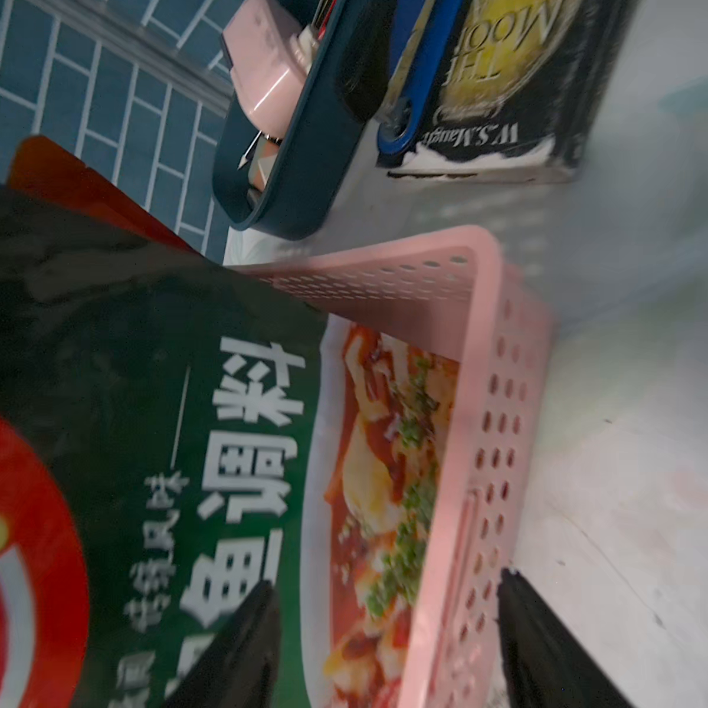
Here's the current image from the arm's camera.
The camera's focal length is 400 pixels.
Q1. Which side of the black book at pixel 512,80, left or right as the camera sees it, would you poke so that it slides closer to the outermost dark green packet at pixel 174,429? Format: JSON
A1. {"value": "right"}

Q2. To make 'the black book at pixel 512,80 is ___ the camera than the outermost dark green packet at pixel 174,429' false, which would you put in the blank, closer to or farther from? Format: JSON
A2. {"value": "closer to"}

Q3. Counting pixel columns from the left edge, does the outermost dark green packet at pixel 174,429 come after the middle column? Format: JSON
A3. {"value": "no"}

Q4. If a hook dragged the black book at pixel 512,80 horizontally until it lined up with the picture's centre, would it move right or left? Format: JSON
A4. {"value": "left"}

Q5. Reading the image from its top edge downward, does the outermost dark green packet at pixel 174,429 come after the black book at pixel 512,80? Format: JSON
A5. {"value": "yes"}

Q6. Switching sharp focus from the black book at pixel 512,80 to the outermost dark green packet at pixel 174,429, should the focus distance move farther or nearer? Format: JSON
A6. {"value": "nearer"}

